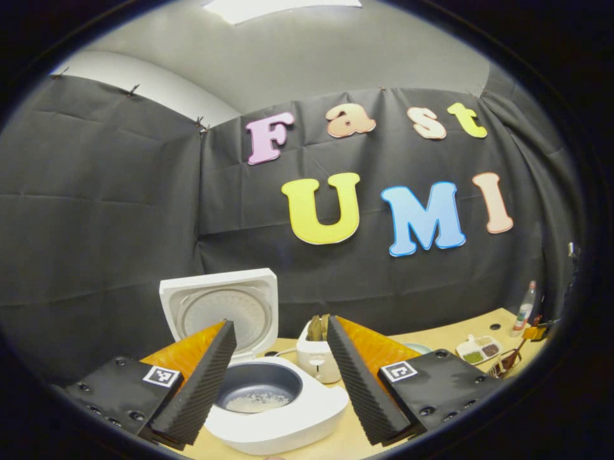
Operator: Can you tell how far pixel x=435, y=143 is from the camera? Report lengths in millimetres. Digits only.
Robot: 729
Operator: I'd like the distance from the camera to pixel x=308, y=193. Report lengths in millimetres. Digits only.
Robot: 890
Operator: In terms of distance to the camera, which is greater: pixel x=194, y=283 or pixel x=397, y=156?
Robot: pixel x=397, y=156
Operator: Camera distance of pixel x=196, y=142? Report lengths in millimetres. Digits only.
Robot: 1072
Operator: In this image, which is closer: pixel x=148, y=238 or pixel x=364, y=361?
Robot: pixel x=364, y=361
